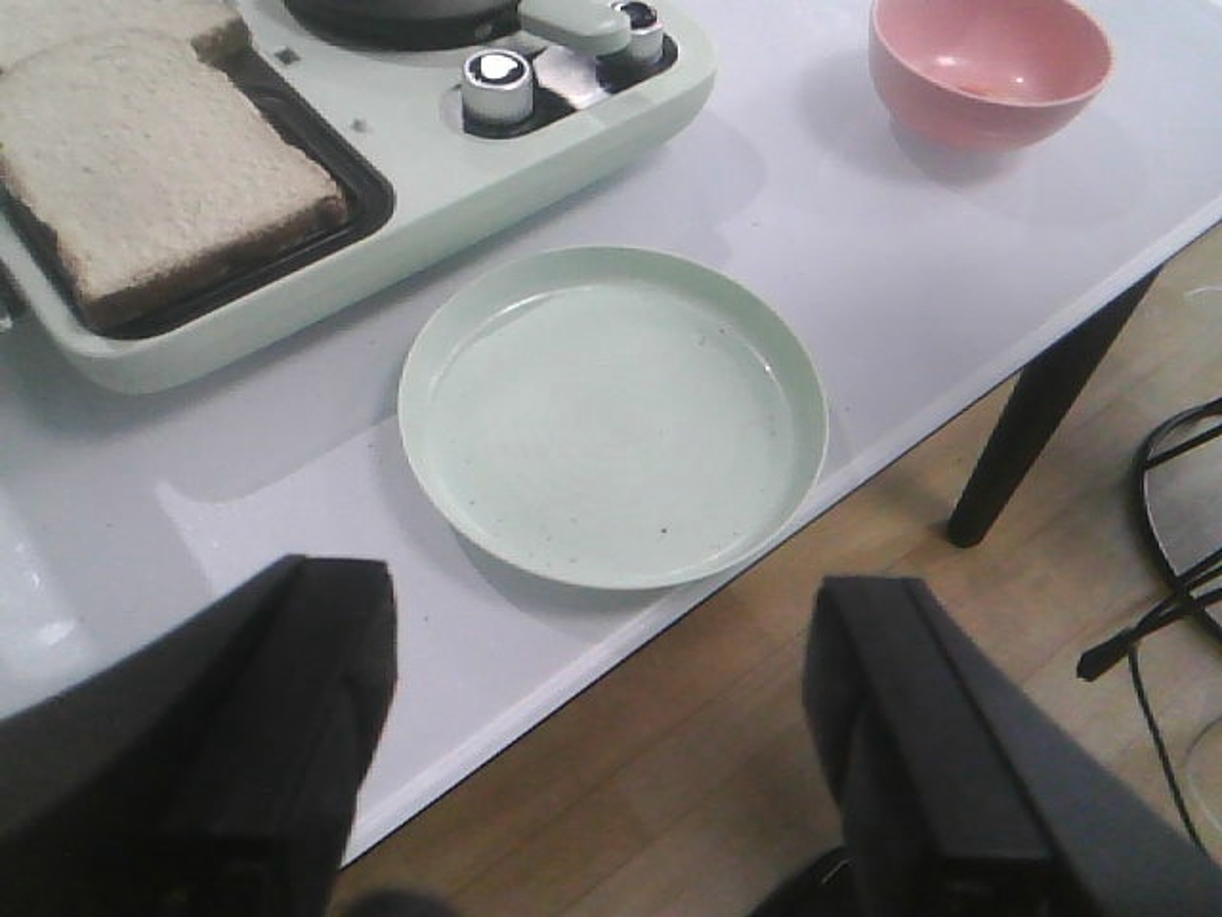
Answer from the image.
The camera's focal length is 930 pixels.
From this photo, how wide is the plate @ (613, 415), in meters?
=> 0.182 m.
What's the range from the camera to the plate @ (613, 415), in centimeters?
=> 41.7 cm.
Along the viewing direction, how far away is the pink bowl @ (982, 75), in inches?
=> 22.7 in.
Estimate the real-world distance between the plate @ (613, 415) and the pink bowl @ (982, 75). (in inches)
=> 13.6 in.
